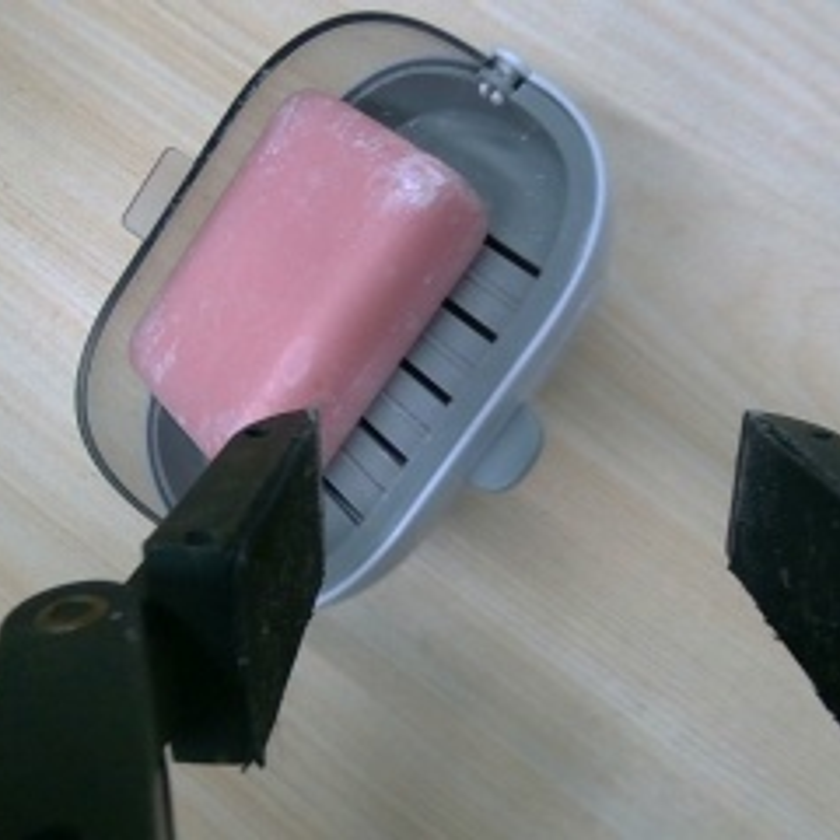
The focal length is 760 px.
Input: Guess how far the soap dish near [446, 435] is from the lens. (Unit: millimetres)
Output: 167 millimetres
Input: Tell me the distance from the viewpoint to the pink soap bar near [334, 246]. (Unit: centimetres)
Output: 14.9 centimetres
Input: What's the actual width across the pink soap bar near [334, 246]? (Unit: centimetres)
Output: 5.0 centimetres
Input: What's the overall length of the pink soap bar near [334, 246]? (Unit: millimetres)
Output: 74 millimetres
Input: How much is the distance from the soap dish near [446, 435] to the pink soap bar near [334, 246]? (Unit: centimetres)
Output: 4.7 centimetres
